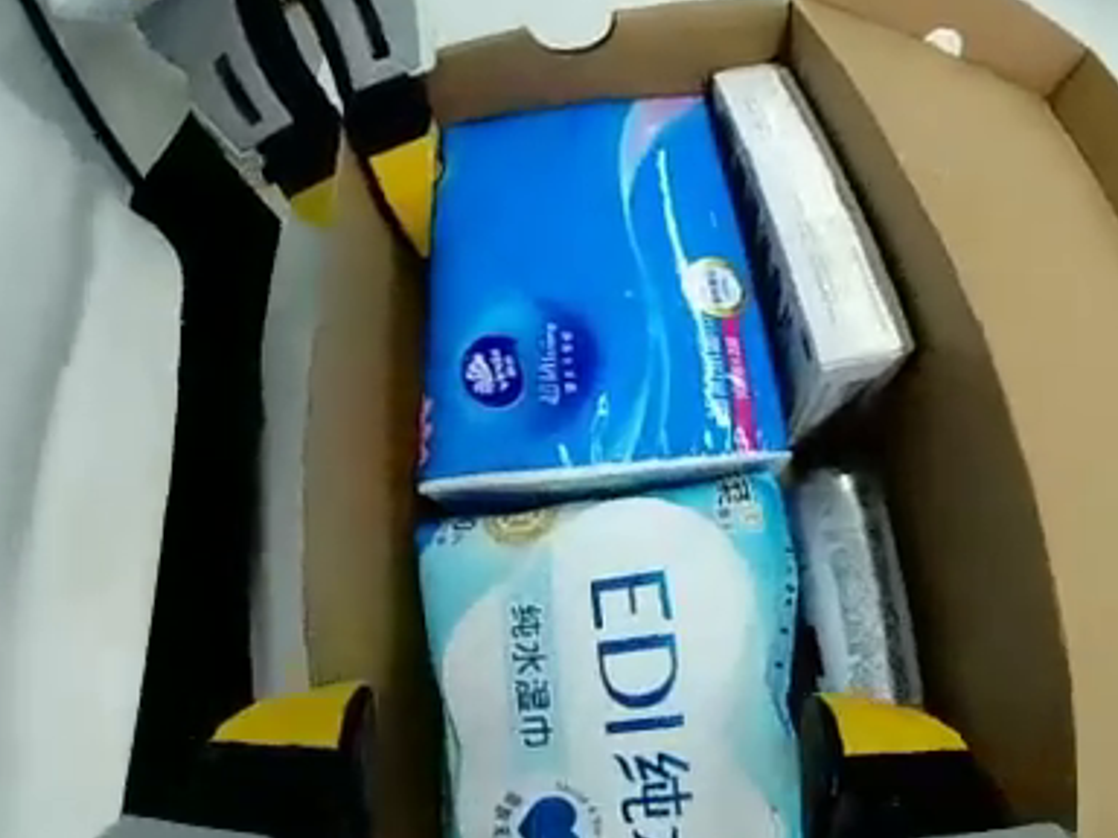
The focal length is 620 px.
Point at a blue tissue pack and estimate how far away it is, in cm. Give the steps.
Pixel: (592, 283)
Opposite edges: (427, 319), (759, 278)
Apparent size = sqrt((759 - 427)^2 + (319 - 278)^2) = 335 px
Real size ≈ 9.4 cm
Depth = focal length * real size / apparent size = 620 * 9.4 / 335 = 17.4 cm
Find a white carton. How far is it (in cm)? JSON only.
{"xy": [810, 240], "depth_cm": 15.2}
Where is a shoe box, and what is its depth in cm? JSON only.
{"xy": [1043, 385], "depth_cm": 11.0}
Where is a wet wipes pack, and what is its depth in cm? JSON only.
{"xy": [607, 763], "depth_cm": 11.7}
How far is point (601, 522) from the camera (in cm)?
13.9
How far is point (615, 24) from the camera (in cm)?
16.8
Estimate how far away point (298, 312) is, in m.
0.251
